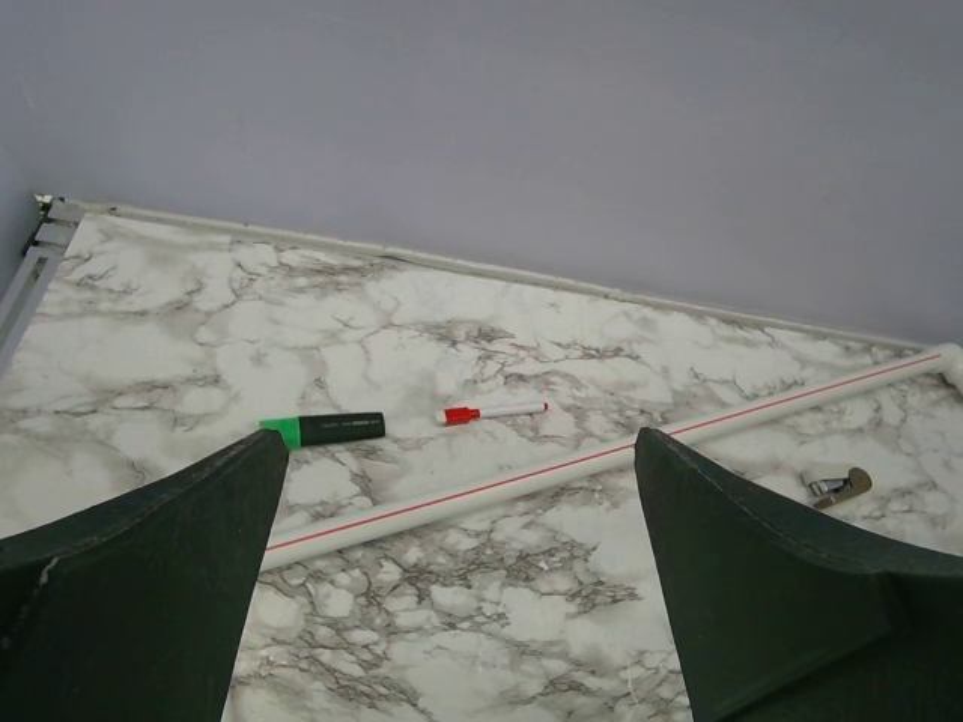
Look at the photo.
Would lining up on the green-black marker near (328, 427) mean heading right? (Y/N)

N

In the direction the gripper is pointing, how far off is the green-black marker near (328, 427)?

Approx. 0.205 m.

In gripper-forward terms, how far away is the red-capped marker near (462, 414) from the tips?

Around 0.237 m forward.

